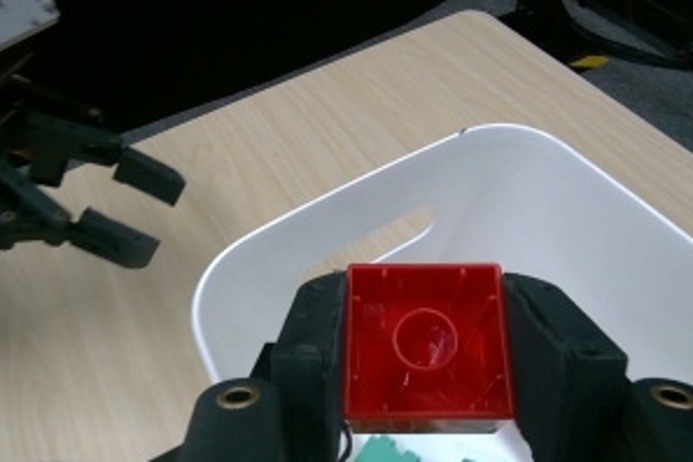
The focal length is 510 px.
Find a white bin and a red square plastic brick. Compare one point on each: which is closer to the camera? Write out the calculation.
White bin: pixel (530, 211), depth ≈ 26.5 cm
Red square plastic brick: pixel (425, 379), depth ≈ 9.6 cm
Compare the depths: 9.6 < 26.5
Closer to the camera: red square plastic brick
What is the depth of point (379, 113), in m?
0.473
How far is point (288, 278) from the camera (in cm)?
23.7
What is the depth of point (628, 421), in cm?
6.9
